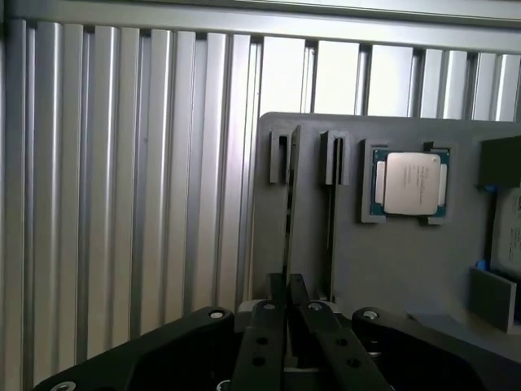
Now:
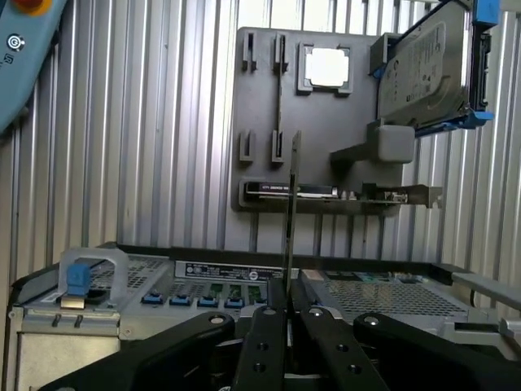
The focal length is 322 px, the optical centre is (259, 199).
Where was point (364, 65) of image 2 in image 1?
[470, 174]
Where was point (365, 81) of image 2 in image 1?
[471, 198]
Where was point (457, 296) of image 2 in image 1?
out of view
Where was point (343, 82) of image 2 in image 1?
[438, 208]
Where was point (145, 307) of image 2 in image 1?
out of view
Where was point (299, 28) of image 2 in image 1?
[362, 110]
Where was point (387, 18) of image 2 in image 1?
[510, 89]
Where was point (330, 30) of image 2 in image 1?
[413, 113]
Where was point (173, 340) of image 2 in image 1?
on the gripper
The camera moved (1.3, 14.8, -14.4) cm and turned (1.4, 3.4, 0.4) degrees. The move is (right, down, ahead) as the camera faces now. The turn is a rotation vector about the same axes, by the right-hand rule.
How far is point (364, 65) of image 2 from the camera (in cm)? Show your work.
Match in image 1: (470, 174)
Lens distortion: small
Without the rotation = (470, 174) rotated by (-1.4, -3.4, -0.4) degrees = (443, 181)
Disparity in y = 181 - 65 = 116 px
Pixels from centre = 181 - 199 = -18 px
Depth = (focal length * move down - pixels from centre * move ahead) / disparity = (322 * 14.8 - (-18) * (-14.4)) / 116 = (4765.6 - 259.2) / 116 = 4506.4 / 116 = 38.8 cm
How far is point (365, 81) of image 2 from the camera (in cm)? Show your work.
Match in image 1: (471, 198)
Lens distortion: small
Without the rotation = (471, 198) rotated by (-1.4, -3.4, -0.4) degrees = (445, 204)
Disparity in y = 204 - 81 = 123 px
Pixels from centre = 204 - 199 = 5 px
Depth = (focal length * move down - pixels from centre * move ahead) / disparity = (322 * 14.8 - 5 * (-14.4)) / 123 = (4765.6 - (-72)) / 123 = 4837.6 / 123 = 39.3 cm
